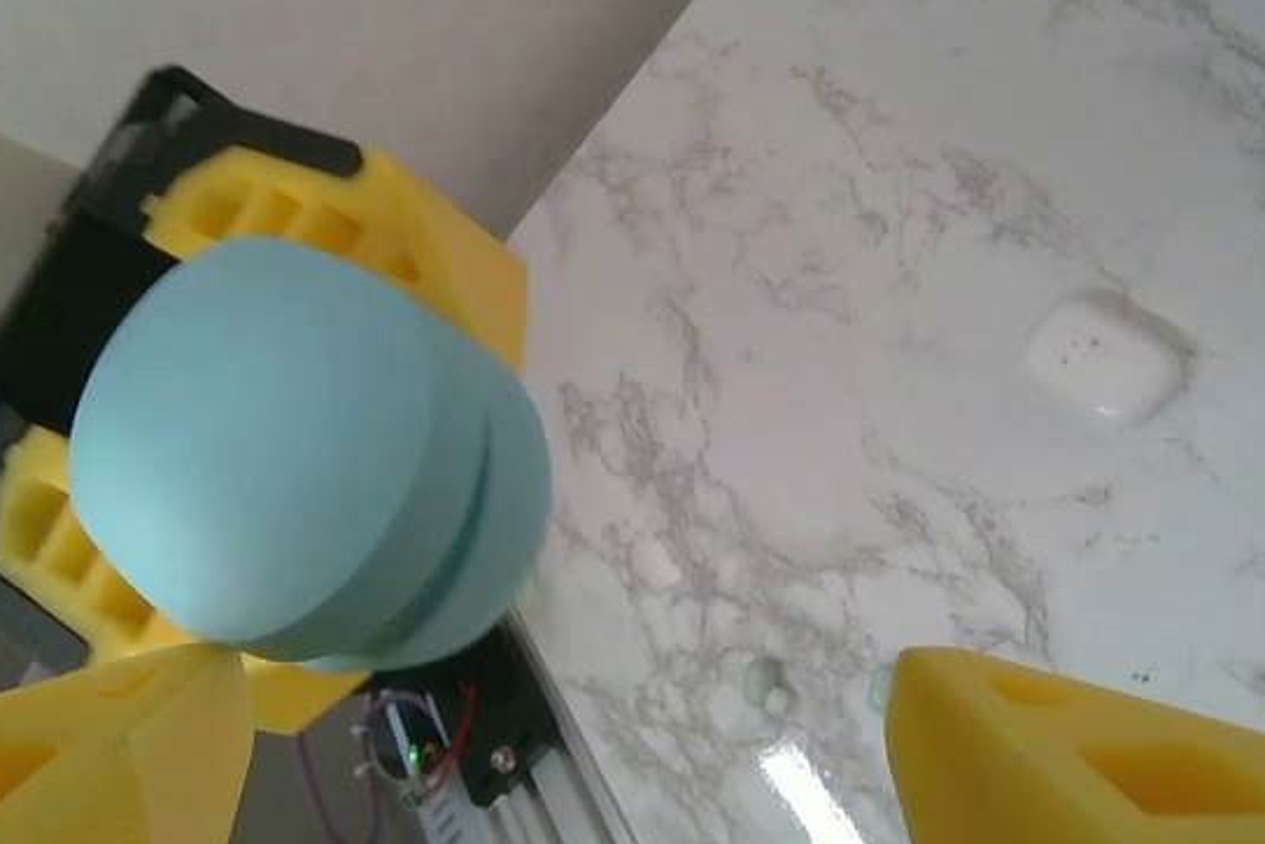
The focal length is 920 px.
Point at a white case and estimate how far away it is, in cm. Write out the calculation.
Position in the image: (1105, 355)
Edge pixels: (1044, 318), (1172, 395)
Apparent span = √((1172 - 1044)² + (395 - 318)²) = 149 px
Real span ≈ 6.0 cm
Distance from the camera = focal length × real span / apparent span = 920 × 6.0 / 149 = 37.0 cm
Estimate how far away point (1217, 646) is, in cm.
33.4
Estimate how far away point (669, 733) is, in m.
0.473
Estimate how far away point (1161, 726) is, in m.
0.071
